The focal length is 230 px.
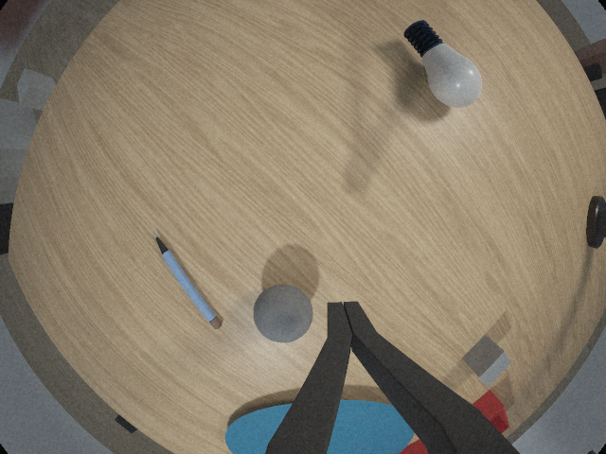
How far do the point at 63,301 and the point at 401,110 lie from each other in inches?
18.06

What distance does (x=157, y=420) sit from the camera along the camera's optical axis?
213 millimetres

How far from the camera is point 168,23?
142mm

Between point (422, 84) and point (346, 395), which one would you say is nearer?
point (422, 84)

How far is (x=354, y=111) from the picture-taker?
15.8cm

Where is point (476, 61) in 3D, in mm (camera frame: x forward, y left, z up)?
(145, -177, 168)

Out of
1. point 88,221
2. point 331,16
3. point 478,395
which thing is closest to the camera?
point 331,16

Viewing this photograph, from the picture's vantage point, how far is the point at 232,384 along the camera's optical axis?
193 millimetres

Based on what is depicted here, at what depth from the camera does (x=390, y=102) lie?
156 millimetres

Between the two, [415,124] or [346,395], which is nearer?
[415,124]

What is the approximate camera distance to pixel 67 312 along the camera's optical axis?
7.46 inches

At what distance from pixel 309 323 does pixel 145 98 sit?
0.23 metres

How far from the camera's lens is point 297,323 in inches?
5.46

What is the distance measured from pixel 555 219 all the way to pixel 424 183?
22.3 centimetres

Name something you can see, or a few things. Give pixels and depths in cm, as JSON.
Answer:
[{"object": "bulb", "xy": [445, 67], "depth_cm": 11.6}, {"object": "cube", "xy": [487, 360], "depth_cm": 15.9}, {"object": "plate", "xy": [348, 433], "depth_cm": 20.1}, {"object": "ball", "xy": [282, 313], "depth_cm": 13.7}, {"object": "pen", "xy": [187, 285], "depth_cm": 17.0}]

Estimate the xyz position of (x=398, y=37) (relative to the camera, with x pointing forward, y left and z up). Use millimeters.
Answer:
(146, -85, 170)

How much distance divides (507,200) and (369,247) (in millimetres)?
156

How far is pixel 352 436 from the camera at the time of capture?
202mm
